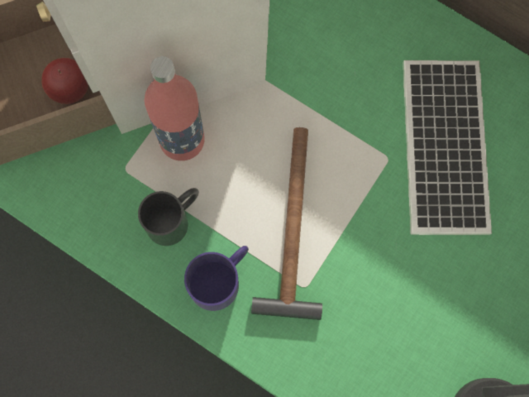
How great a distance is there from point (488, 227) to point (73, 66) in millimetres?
717

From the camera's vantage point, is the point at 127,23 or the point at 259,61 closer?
the point at 127,23

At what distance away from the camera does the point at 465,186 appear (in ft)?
4.109

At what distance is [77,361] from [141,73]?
989 millimetres

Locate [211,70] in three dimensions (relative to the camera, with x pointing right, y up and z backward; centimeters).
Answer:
(-8.2, 19.6, -117.1)

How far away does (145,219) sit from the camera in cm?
121.0

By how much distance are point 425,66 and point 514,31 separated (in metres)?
0.187

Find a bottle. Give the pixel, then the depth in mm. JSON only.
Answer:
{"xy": [173, 112], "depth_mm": 1070}

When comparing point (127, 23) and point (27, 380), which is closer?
point (127, 23)

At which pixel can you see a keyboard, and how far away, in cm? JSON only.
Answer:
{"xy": [445, 148], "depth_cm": 126.7}

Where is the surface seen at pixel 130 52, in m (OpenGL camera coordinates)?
(-0.178, 0.193, -1.013)

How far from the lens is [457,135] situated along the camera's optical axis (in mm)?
1276

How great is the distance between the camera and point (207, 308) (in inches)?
46.20

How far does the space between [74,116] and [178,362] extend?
0.853 meters

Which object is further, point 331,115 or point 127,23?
point 331,115

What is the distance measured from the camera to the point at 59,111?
1.156m

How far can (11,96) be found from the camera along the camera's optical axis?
127.7cm

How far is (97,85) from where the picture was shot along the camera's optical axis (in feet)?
3.510

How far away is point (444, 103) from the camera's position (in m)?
1.288
